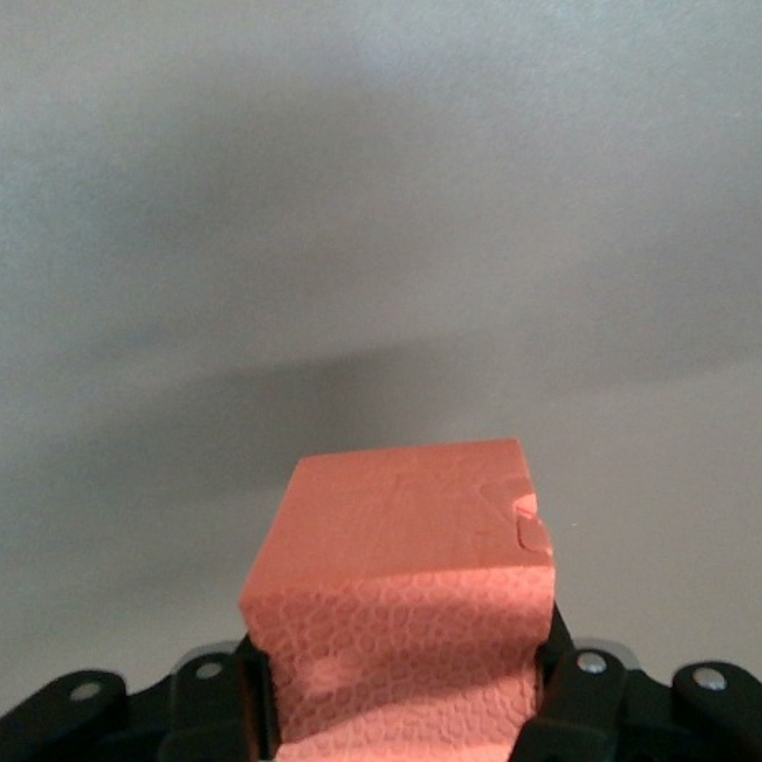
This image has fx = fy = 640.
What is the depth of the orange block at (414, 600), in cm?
11.9
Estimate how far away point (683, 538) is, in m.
0.346
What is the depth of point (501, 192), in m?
0.264
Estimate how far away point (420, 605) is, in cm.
11.8
